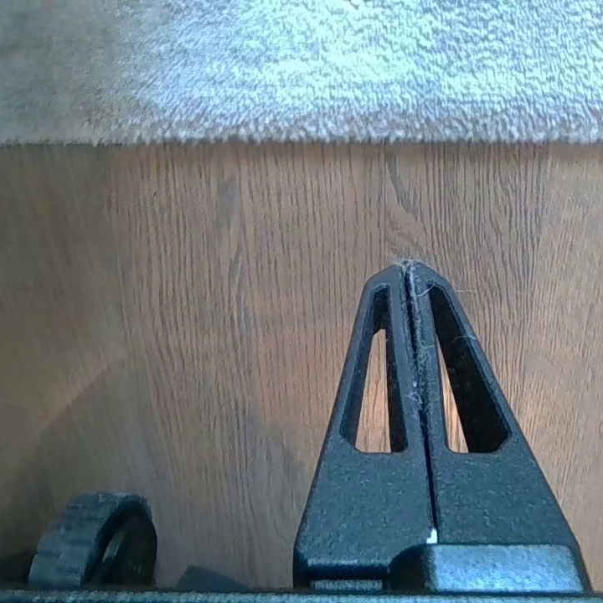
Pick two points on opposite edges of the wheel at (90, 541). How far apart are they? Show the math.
True size ~ 10.9 cm
Endpoints: (39, 541), (157, 541)
Apparent size = 157 - 39 = 118 px
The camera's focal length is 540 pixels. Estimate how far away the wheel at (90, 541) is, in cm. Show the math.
Depth = focal length * true size / apparent size = 540 * 10.9 / 118 = 49.9 cm
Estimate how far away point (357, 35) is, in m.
0.376
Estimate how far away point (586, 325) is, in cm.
43.8
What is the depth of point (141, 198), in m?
0.457
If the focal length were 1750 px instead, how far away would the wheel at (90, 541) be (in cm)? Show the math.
Depth = focal length * true size / apparent size = 1750 * 10.9 / 118 = 161.7 cm
